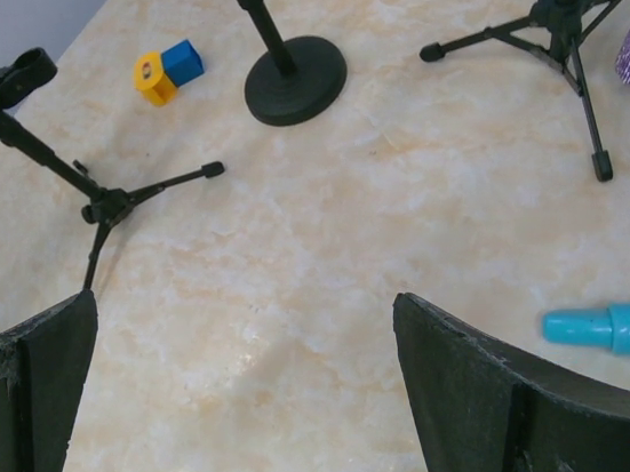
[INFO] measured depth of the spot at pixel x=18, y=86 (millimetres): 366
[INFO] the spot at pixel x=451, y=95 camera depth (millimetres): 455
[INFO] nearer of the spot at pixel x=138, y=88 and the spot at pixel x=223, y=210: spot at pixel x=223, y=210
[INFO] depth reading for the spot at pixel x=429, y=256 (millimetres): 395
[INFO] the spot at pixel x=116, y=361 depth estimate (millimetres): 443
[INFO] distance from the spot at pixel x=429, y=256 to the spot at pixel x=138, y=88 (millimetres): 388
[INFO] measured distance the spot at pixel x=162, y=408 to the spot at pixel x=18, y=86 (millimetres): 289
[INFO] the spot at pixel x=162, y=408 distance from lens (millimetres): 408
